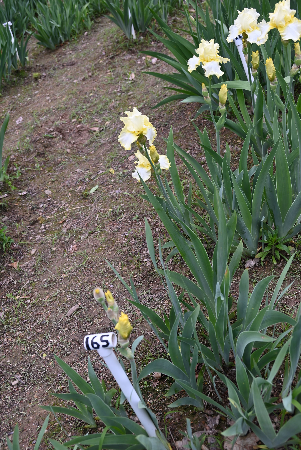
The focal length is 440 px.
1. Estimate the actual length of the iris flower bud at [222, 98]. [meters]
Measured along its longest side, the iris flower bud at [222, 98] is about 0.10 m.
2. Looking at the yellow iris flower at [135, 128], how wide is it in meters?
Side to side, the width of the yellow iris flower at [135, 128] is about 0.11 m.
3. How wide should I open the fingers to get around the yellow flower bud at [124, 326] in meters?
In reality, the yellow flower bud at [124, 326] is 0.04 m wide.
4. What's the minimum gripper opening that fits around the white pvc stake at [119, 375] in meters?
Measured across, the white pvc stake at [119, 375] comes to 0.03 m.
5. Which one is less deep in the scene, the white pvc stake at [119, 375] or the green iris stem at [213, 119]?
Comparing the white pvc stake at [119, 375] and the green iris stem at [213, 119], the smaller distance from the camera belongs to the white pvc stake.
